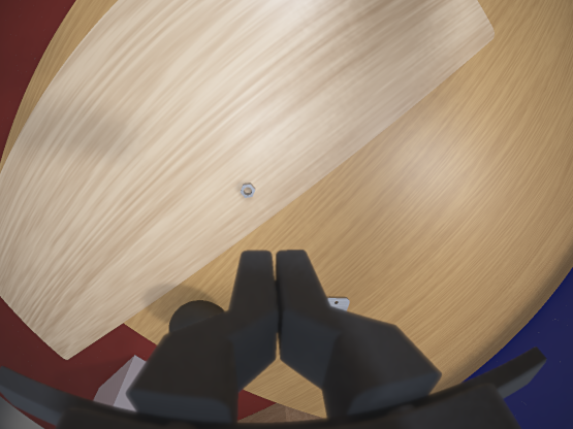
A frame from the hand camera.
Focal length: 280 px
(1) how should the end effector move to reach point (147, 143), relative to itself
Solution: Left 8.6 centimeters; up 2.5 centimeters; forward 12.5 centimeters
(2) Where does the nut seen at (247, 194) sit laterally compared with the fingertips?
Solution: Left 1.1 centimeters
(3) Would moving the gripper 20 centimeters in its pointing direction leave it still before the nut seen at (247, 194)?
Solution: Nope
